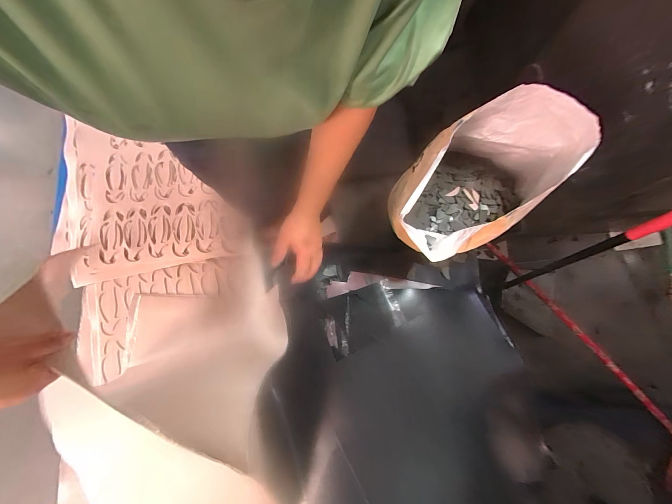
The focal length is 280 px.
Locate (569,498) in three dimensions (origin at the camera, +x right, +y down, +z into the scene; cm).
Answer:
(75.6, 80.0, 92.2)

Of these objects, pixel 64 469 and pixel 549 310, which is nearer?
pixel 64 469

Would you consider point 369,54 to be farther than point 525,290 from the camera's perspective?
No

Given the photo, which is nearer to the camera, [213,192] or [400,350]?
[400,350]

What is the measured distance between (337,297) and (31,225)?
1.445m

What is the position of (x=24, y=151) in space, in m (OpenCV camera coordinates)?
(-1.363, -0.440, 1.244)

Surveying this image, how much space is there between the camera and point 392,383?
0.765 metres

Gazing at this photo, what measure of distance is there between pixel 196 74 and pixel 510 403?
99.5cm

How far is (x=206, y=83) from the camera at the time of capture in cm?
22.9

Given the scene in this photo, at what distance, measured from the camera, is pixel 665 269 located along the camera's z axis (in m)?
1.141

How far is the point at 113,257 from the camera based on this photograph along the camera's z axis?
1.014 m

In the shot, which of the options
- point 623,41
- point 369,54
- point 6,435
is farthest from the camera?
point 6,435

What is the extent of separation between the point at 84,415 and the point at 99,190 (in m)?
0.772

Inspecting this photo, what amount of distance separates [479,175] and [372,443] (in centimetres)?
82.2

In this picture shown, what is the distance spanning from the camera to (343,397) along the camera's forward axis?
0.823m

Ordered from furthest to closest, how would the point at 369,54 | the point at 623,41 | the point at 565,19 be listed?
the point at 565,19 > the point at 623,41 > the point at 369,54

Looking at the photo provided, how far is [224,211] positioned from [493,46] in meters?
1.177

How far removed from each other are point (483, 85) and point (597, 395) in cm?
120.6

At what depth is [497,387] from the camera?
2.648ft

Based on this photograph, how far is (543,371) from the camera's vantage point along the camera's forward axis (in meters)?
1.102

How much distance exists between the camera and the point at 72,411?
28.05 inches

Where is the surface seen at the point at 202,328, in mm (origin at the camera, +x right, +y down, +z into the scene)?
(-446, 256, 949)

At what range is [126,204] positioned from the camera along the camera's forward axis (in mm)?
1054
